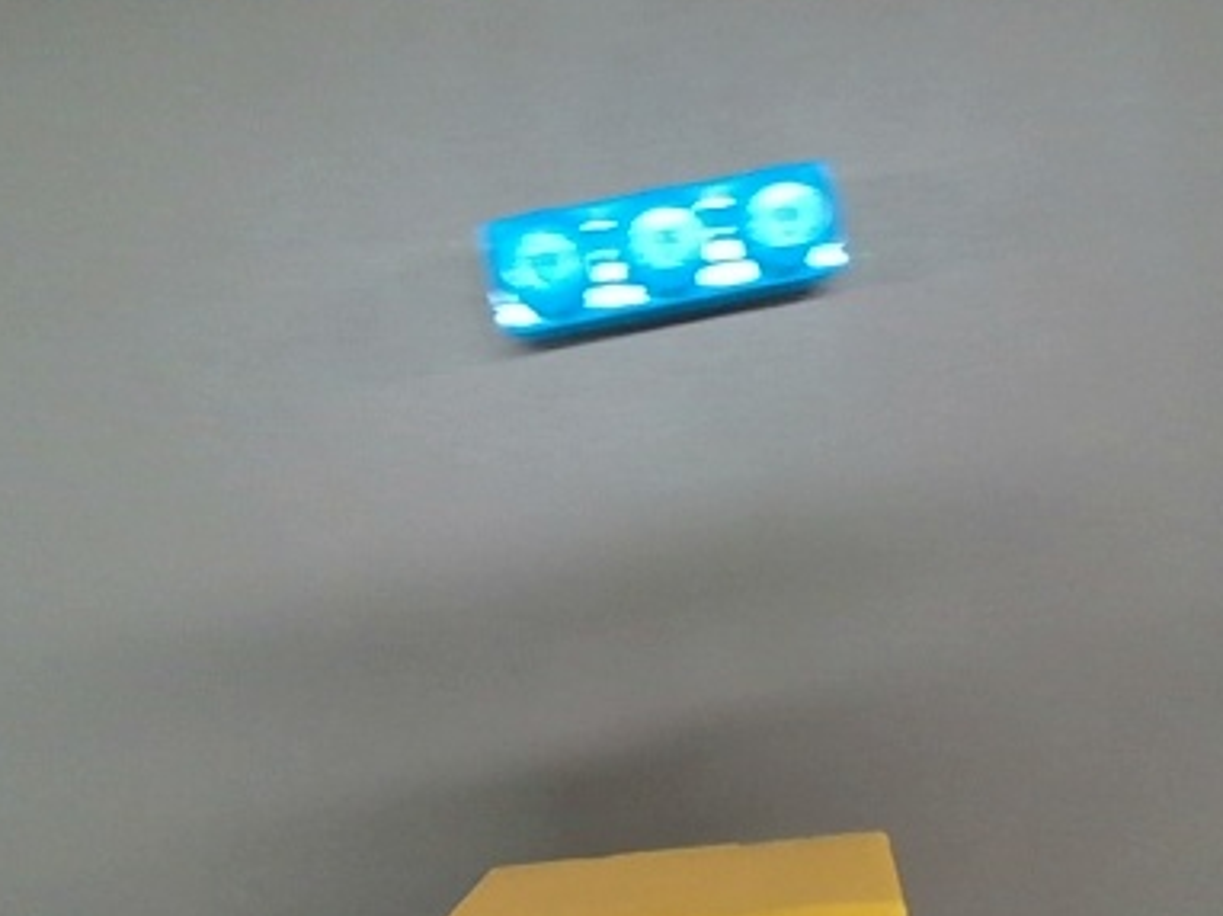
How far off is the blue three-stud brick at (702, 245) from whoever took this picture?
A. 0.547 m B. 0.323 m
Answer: B
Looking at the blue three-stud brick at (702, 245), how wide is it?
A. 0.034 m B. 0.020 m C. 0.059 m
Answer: A
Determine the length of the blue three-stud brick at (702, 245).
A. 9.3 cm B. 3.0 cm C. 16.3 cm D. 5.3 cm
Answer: A
